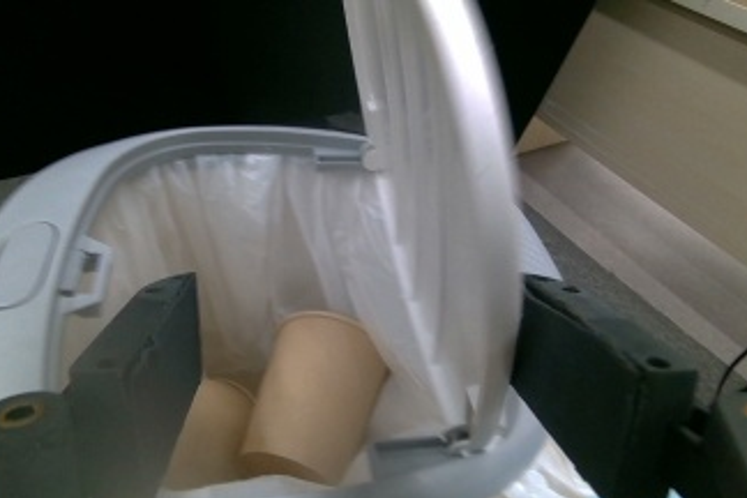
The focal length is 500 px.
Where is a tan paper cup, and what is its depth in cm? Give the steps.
Pixel: (326, 374)
Edge pixels: (261, 385), (368, 420)
Size in the image = sqrt((368 - 261)^2 + (420 - 385)^2) = 113 px
Actual size ≈ 6.1 cm
Depth = focal length * actual size / size in the image = 500 * 6.1 / 113 = 27.0 cm
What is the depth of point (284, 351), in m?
0.280
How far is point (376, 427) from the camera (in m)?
0.263
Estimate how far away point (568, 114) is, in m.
1.560
